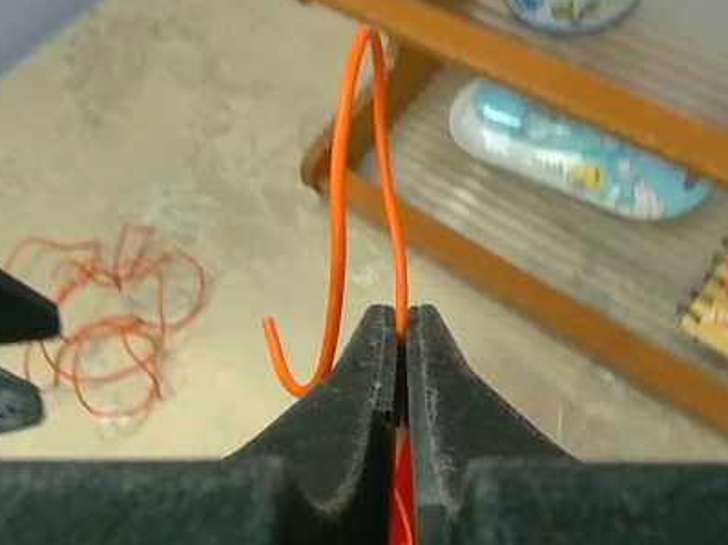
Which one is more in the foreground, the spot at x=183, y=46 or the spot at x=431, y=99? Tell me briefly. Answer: The spot at x=431, y=99 is in front.
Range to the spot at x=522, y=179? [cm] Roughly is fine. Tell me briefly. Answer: Somewhere near 50 centimeters.
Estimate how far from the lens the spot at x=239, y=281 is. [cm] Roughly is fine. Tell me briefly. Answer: Close to 52 centimeters.
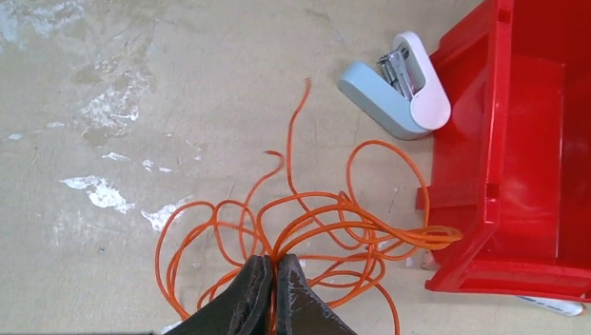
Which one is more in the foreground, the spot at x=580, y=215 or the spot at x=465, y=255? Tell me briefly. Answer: The spot at x=465, y=255 is in front.
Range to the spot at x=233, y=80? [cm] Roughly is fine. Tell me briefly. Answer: Somewhere near 26 centimeters.
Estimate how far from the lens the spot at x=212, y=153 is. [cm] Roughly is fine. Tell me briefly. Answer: Close to 25 centimeters.
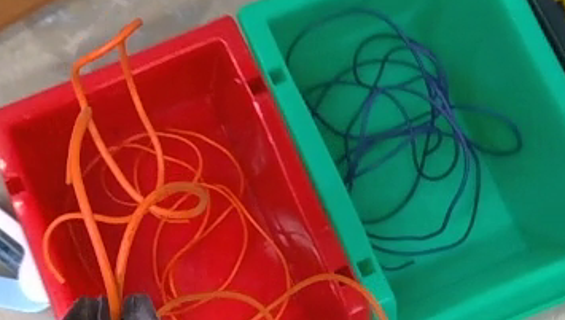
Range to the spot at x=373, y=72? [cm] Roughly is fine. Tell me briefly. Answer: Somewhere near 39 centimeters.
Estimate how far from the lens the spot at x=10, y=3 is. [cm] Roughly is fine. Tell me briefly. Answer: Close to 35 centimeters.
